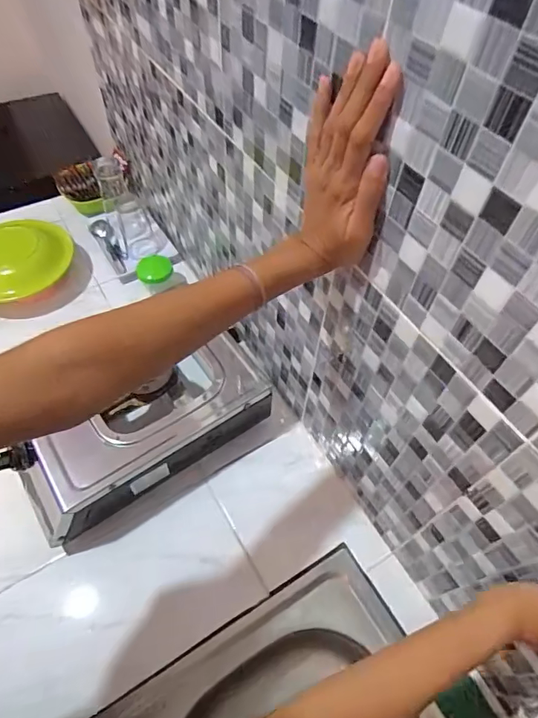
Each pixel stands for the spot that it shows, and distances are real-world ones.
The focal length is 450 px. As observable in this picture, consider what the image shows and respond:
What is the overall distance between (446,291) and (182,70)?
505 mm

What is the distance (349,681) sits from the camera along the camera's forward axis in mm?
366

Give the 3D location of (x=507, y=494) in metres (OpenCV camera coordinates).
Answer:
(0.209, 0.119, 0.393)

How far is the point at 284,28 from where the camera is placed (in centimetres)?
39.1

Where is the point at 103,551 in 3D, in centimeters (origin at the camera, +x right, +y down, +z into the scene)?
(-24.1, 28.0, 65.4)

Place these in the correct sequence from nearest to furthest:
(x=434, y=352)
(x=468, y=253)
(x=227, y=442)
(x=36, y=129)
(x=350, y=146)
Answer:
1. (x=468, y=253)
2. (x=350, y=146)
3. (x=434, y=352)
4. (x=227, y=442)
5. (x=36, y=129)

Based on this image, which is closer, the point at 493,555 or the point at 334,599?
the point at 493,555

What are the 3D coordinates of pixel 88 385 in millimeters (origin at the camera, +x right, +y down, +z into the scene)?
(-132, 19, 326)

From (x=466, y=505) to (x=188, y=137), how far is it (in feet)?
2.054

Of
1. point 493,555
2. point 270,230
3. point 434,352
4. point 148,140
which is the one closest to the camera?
point 434,352

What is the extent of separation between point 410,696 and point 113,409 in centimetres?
52.7

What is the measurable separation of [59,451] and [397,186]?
532 millimetres

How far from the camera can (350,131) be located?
34.9cm

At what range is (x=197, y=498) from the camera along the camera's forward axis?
2.303 ft

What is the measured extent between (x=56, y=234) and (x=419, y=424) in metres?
0.788

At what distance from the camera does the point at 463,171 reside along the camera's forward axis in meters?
0.299

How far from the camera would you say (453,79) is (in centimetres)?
27.7

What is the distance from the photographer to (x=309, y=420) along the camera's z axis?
0.740m

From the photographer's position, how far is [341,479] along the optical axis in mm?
725

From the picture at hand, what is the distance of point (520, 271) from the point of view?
0.964 feet

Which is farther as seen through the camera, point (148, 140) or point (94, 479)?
point (148, 140)

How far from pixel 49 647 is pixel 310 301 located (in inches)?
22.29

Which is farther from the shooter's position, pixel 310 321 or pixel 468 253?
pixel 310 321
